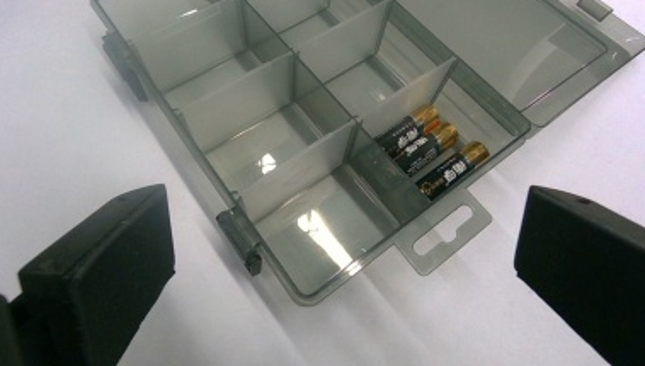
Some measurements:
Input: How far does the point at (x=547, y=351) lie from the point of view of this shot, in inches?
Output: 7 inches
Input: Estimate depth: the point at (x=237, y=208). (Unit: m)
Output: 0.14 meters
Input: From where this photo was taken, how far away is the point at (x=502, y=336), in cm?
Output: 17 centimeters
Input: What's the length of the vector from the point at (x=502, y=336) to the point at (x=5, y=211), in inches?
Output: 10 inches
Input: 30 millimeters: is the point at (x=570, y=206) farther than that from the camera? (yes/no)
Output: yes
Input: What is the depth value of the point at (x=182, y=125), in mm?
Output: 158 millimeters
